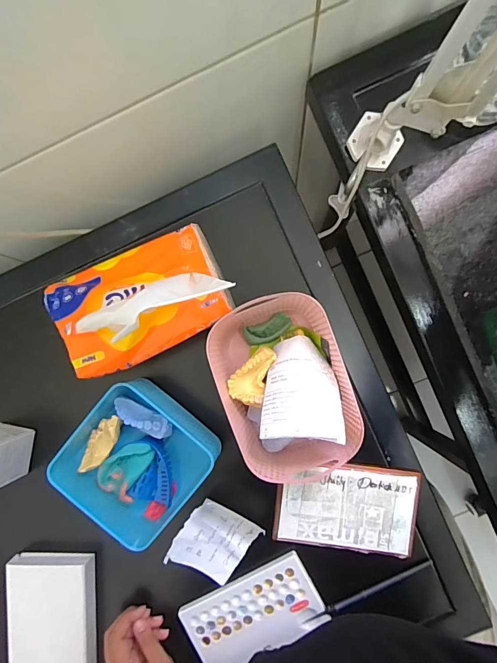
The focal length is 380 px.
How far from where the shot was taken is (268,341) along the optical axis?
425mm

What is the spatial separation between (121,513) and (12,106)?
17.81 inches

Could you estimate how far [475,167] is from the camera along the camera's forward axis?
0.362 meters

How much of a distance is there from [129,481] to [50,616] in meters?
0.172

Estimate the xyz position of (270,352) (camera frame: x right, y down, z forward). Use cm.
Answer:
(2.3, 2.3, 39.0)

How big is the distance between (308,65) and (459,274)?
9.93 inches

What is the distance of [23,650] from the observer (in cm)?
41.1

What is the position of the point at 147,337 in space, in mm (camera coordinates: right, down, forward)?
(-102, 8, 393)

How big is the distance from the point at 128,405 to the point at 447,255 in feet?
1.181

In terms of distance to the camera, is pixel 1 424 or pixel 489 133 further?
pixel 1 424

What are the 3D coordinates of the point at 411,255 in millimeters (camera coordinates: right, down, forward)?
(162, -74, 381)

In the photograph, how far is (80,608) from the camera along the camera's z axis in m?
0.412

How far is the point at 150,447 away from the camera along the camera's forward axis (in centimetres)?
41.4

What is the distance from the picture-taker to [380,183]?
15.08 inches

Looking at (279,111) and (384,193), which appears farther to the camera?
(279,111)

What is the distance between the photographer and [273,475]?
0.362 meters

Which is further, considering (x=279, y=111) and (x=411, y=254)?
(x=279, y=111)

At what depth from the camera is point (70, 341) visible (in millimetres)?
396

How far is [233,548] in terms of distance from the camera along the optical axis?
1.401ft

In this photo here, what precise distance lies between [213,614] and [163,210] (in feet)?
1.522

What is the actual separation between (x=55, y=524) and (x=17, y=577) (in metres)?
0.067
